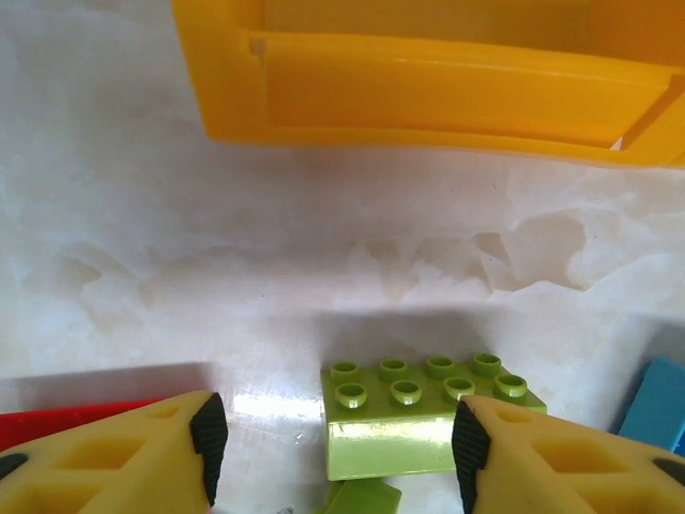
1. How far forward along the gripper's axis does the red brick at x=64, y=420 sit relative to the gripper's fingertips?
23 mm
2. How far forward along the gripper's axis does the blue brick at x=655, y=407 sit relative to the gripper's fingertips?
40 mm
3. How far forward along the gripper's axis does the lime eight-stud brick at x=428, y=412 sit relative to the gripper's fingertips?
19 mm
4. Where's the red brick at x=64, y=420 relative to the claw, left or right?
left
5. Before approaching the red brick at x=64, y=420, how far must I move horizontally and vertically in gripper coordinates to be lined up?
left by 84 mm / down by 28 mm
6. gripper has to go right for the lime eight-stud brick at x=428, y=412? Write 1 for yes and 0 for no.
1
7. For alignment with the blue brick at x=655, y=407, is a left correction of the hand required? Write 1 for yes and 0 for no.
0
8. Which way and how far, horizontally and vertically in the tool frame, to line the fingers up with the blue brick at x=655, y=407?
right by 111 mm / down by 38 mm
